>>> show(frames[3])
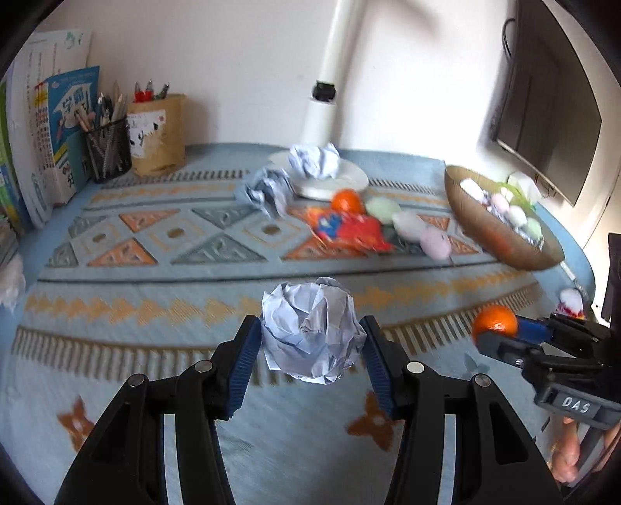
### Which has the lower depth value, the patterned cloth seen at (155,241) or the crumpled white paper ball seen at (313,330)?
the crumpled white paper ball

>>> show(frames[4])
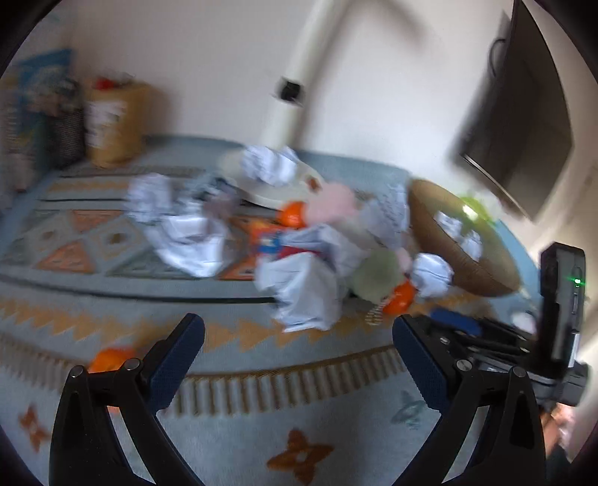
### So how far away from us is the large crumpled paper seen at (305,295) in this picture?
139 mm

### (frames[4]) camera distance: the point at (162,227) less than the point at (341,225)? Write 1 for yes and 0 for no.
1

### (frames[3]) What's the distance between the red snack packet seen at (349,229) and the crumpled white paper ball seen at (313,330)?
148 mm

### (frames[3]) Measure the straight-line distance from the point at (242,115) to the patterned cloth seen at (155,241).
269 mm

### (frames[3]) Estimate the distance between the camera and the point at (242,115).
340 mm

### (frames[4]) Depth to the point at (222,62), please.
249 mm

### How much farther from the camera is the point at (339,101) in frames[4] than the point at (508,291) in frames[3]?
110 mm

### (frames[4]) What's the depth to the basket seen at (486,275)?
202 mm

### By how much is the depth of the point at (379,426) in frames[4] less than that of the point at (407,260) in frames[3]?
109 mm

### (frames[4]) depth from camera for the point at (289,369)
148 mm

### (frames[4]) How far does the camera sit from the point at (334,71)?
294 mm

